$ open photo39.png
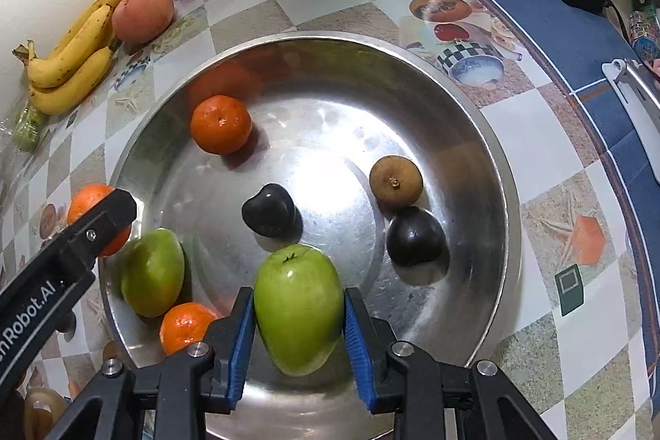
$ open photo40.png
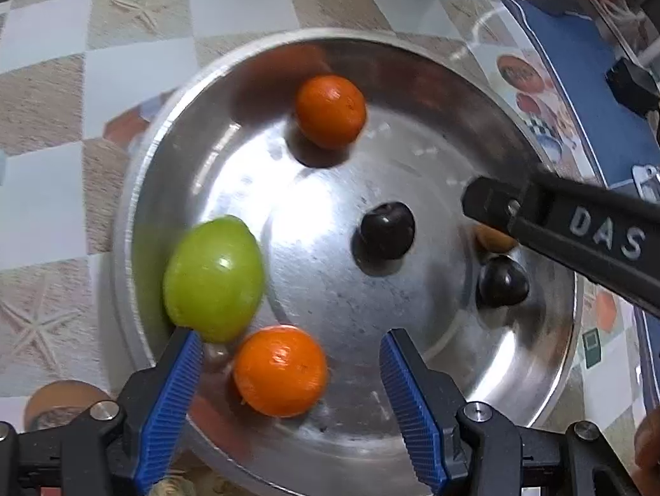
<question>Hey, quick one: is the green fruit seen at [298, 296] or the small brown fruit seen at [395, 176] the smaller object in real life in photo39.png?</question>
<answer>The small brown fruit.</answer>
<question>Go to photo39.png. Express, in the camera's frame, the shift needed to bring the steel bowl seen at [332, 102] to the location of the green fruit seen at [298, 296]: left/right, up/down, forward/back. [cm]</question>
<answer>Left 2.1cm / down 9.6cm / back 6.0cm.</answer>
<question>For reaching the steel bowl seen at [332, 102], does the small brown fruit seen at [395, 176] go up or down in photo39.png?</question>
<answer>Up.</answer>
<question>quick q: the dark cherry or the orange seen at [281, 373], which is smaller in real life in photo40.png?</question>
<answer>The dark cherry.</answer>
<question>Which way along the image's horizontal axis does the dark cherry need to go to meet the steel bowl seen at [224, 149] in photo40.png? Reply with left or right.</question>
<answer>Left.</answer>
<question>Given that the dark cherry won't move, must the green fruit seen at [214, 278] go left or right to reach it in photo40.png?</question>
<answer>Right.</answer>
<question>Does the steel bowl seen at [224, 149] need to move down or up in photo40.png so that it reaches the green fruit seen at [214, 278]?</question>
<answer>Down.</answer>
